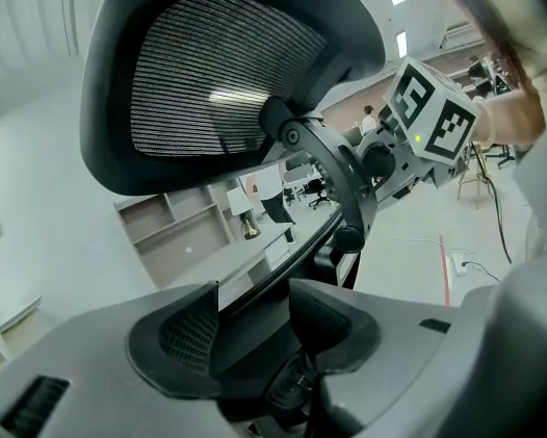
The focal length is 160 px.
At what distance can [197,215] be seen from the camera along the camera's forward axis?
3.425 feet

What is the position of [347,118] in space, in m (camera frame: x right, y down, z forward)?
(2.521, -3.242, 4.377)

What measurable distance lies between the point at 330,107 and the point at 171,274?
243.49 inches

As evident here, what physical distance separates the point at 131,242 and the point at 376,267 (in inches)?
77.76

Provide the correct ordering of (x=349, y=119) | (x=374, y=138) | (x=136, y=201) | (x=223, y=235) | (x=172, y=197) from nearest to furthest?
(x=374, y=138) → (x=136, y=201) → (x=172, y=197) → (x=223, y=235) → (x=349, y=119)

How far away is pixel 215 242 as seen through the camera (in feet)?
3.770

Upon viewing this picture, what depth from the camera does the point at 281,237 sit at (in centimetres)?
109.4

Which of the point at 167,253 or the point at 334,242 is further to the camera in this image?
the point at 167,253

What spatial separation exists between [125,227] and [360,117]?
5.963m

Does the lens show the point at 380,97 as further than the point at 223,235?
Yes

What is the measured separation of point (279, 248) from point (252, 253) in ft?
0.734

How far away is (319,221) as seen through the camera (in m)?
2.784

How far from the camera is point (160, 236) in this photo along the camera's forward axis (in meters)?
0.876

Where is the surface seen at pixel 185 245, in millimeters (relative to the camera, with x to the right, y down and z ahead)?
(-617, 194, 1004)

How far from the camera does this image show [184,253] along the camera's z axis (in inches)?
39.26

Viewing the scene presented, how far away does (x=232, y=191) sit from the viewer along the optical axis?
3.567 ft

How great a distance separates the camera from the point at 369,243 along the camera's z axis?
1706 mm

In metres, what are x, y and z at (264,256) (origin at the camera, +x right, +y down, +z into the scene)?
(-0.054, 0.239, 0.987)

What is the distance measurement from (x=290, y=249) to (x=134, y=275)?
1.063m

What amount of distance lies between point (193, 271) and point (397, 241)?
1.986 metres

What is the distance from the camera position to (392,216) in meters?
1.927

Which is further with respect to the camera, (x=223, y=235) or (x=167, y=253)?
(x=223, y=235)

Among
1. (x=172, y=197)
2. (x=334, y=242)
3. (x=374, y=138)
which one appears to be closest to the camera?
(x=334, y=242)
